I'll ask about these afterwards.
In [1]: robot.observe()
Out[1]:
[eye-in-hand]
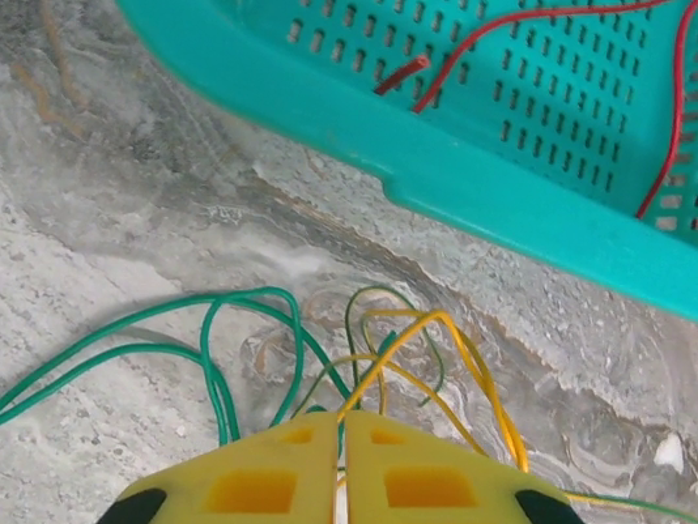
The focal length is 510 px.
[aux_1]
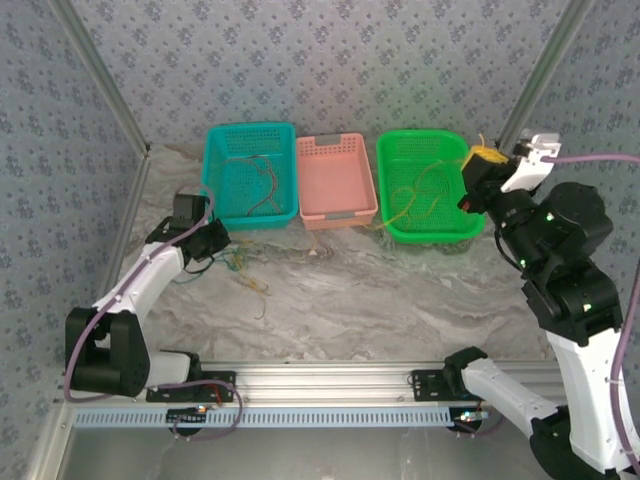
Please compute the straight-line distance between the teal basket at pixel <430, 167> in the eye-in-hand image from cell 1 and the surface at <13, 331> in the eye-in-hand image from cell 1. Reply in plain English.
The Euclidean distance from the teal basket at pixel <430, 167> in the eye-in-hand image from cell 1 to the surface at <13, 331> in the eye-in-hand image from cell 1 measures 144 millimetres.
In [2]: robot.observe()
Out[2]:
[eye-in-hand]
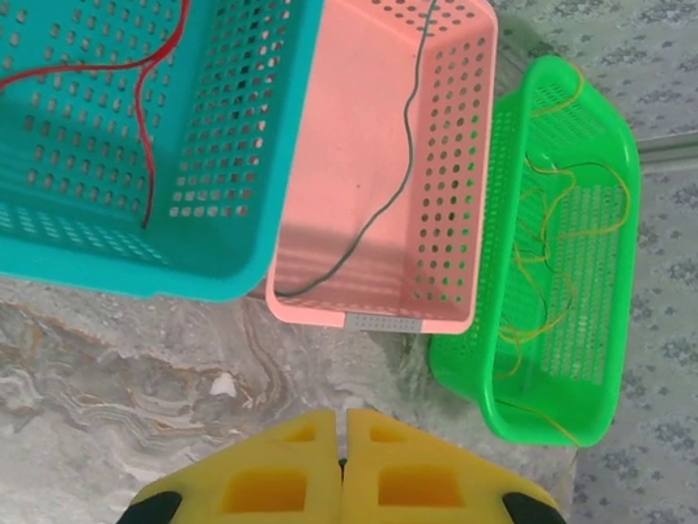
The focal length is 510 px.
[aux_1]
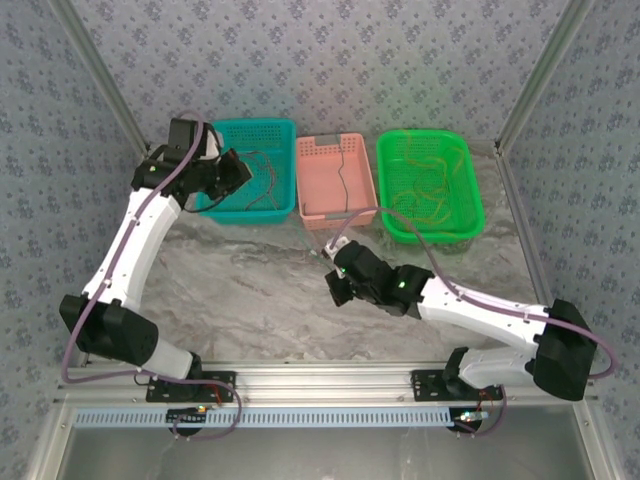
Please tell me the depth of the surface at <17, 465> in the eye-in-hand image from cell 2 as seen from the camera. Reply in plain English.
The surface at <17, 465> in the eye-in-hand image from cell 2 sits 298 millimetres from the camera.
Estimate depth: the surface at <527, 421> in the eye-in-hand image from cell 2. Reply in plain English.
Relative to the camera, the surface at <527, 421> in the eye-in-hand image from cell 2 sits at a depth of 496 millimetres.
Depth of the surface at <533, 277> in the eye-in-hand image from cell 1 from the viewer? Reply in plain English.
From the look of it, the surface at <533, 277> in the eye-in-hand image from cell 1 is 233 millimetres from the camera.
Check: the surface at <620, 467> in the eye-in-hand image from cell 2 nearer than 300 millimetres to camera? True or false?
False
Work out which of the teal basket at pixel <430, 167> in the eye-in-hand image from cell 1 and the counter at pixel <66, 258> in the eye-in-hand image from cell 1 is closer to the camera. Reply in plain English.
Comparing the teal basket at pixel <430, 167> in the eye-in-hand image from cell 1 with the counter at pixel <66, 258> in the eye-in-hand image from cell 1, the nearer to the camera is the teal basket.
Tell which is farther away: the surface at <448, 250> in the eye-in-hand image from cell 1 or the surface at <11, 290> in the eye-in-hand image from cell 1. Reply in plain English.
Of the pair the surface at <448, 250> in the eye-in-hand image from cell 1 and the surface at <11, 290> in the eye-in-hand image from cell 1, the one farther out is the surface at <448, 250> in the eye-in-hand image from cell 1.
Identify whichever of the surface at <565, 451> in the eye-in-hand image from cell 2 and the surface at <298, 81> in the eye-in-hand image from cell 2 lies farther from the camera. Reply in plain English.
As for the surface at <565, 451> in the eye-in-hand image from cell 2 and the surface at <298, 81> in the eye-in-hand image from cell 2, the farther away is the surface at <565, 451> in the eye-in-hand image from cell 2.
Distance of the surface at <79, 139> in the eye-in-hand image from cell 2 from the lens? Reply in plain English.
The photo places the surface at <79, 139> in the eye-in-hand image from cell 2 at a depth of 312 millimetres.
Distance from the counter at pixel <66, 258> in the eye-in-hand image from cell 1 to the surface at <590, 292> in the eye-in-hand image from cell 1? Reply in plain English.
The vector from the surface at <590, 292> in the eye-in-hand image from cell 1 to the counter at pixel <66, 258> in the eye-in-hand image from cell 1 has a length of 222 millimetres.
